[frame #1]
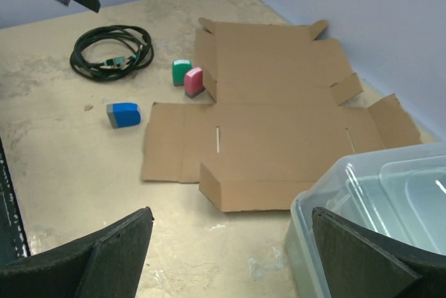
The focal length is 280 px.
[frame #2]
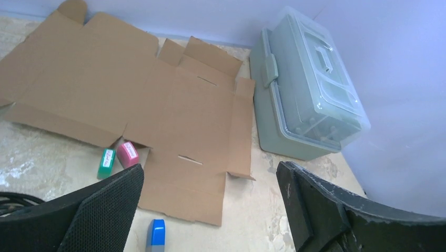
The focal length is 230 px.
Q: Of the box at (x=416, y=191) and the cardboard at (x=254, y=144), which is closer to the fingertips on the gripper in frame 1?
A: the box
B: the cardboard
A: A
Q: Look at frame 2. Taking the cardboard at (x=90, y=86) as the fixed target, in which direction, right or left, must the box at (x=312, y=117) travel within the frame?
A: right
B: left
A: B
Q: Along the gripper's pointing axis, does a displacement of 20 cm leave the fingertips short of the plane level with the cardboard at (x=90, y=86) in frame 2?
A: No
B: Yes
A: B
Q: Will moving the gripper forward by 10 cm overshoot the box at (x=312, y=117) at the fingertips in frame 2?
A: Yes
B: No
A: B
